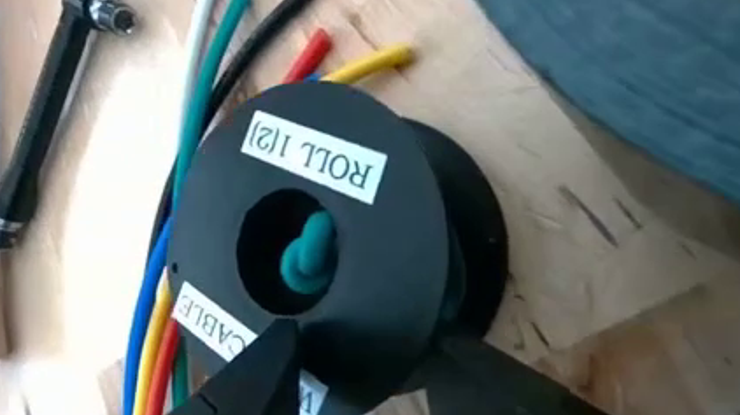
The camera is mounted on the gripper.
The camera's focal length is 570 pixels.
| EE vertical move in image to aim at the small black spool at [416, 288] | up |
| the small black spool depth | 9.2 cm |
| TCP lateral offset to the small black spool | right: 0.6 cm |
